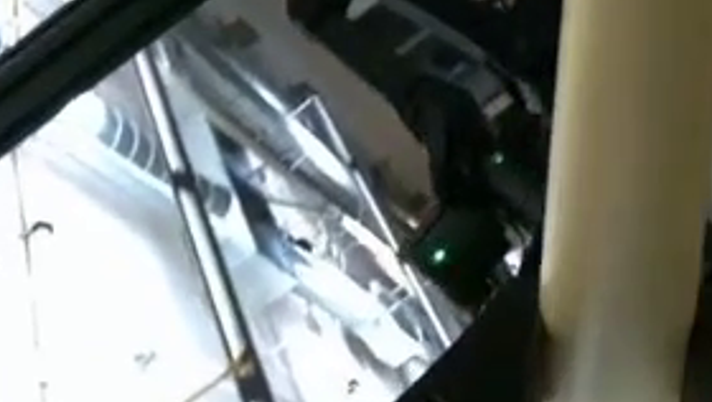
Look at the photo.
- Give me the range from the camera to point 621,237.
- 0.08 meters
- Range to point 377,187?
- 5.90 meters
- In this picture, how far from the camera is point 642,382?
- 0.09 meters
- What's the depth of point 263,202 in this frame?
- 5.10 meters
- For the log: distance between point 52,220 and point 219,82?
- 1.71 meters
- Figure out the depth difference between point 219,82 and the closer point 52,220
- 1.42 meters
- Find the depth of point 240,326.
- 3.34 meters
